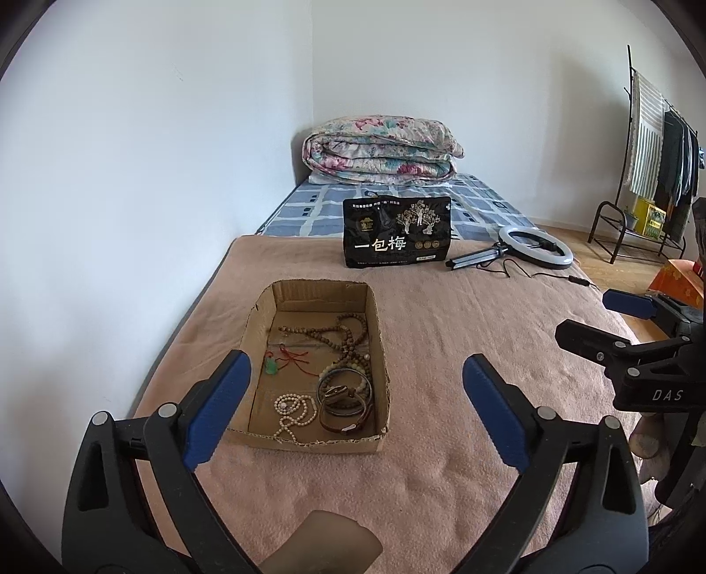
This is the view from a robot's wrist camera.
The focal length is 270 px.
Ignore everything else; how wide is the black snack bag?

Maybe 15.0cm.

Looking at this photo, what's the depth of the folded floral quilt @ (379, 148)?

The camera is 112.9cm from the folded floral quilt.

Say the depth of the open cardboard box.

Roughly 41.2cm.

From the camera's point of view, is the brown watch or the black snack bag farther away?

It's the black snack bag.

